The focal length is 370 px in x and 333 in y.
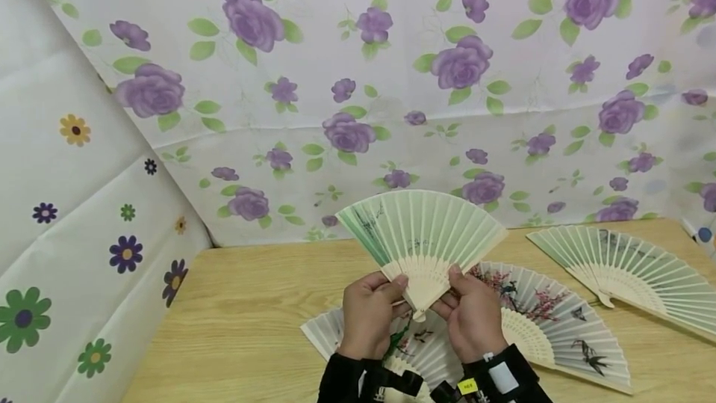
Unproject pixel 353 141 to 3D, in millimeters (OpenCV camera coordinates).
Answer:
(-6, -111, 627)

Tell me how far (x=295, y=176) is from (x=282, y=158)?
1.73 inches

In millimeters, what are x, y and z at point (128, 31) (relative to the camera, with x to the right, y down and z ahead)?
(-282, -233, 504)

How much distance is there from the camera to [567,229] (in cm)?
70.5

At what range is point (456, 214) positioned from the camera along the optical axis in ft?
1.77

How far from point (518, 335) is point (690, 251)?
421 mm

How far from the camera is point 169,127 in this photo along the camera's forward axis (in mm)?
605

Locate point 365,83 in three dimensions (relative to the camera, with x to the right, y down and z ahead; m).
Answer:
(0.013, -0.195, 0.556)

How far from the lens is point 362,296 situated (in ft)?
1.57

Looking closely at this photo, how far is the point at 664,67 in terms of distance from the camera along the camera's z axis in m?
0.51

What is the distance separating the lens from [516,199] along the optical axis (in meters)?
0.68

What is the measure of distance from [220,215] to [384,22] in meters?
0.49

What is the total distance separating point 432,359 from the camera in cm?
54.1

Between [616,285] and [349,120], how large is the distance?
553 mm

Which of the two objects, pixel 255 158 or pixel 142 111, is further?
pixel 255 158

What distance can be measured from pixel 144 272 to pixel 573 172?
750 mm

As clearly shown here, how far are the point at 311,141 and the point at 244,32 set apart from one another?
0.628 feet

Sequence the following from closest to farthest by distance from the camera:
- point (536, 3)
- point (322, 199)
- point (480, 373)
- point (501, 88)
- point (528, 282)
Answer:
point (480, 373), point (536, 3), point (501, 88), point (528, 282), point (322, 199)

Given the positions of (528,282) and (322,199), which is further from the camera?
(322,199)

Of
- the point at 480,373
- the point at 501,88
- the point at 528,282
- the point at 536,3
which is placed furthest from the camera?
the point at 528,282

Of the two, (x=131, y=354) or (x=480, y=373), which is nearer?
(x=480, y=373)

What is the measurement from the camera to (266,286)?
705 mm

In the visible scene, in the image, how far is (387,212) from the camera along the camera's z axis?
1.701 ft
